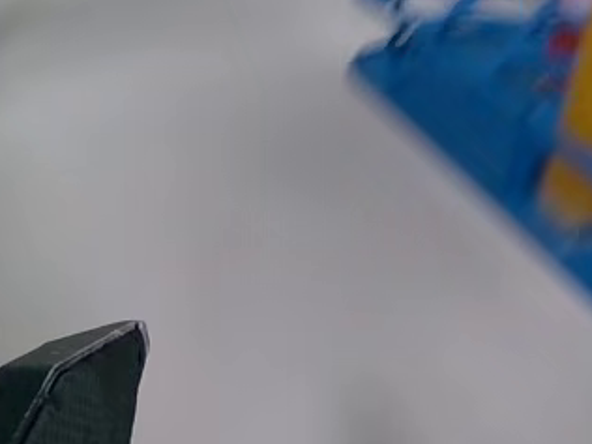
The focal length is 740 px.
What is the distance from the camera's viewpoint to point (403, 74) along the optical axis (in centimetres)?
30.6

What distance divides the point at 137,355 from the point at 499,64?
21.0cm

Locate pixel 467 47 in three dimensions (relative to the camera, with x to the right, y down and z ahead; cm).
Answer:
(6.4, -6.5, 28.3)

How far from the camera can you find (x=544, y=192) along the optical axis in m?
0.26

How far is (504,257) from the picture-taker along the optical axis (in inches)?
10.15

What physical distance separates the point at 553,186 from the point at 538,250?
0.02 meters

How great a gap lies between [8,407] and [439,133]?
246 mm

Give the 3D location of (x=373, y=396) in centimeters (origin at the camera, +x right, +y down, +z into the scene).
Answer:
(2.2, 5.0, 20.7)

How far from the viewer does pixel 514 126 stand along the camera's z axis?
0.25 meters

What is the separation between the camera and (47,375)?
71 millimetres

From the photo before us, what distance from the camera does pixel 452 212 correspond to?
0.28m

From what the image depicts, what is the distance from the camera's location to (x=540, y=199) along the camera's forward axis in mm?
257

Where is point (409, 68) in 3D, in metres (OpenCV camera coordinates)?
(0.045, -0.060, 0.300)

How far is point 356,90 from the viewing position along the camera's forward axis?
0.34m

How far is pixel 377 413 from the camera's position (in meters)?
0.20
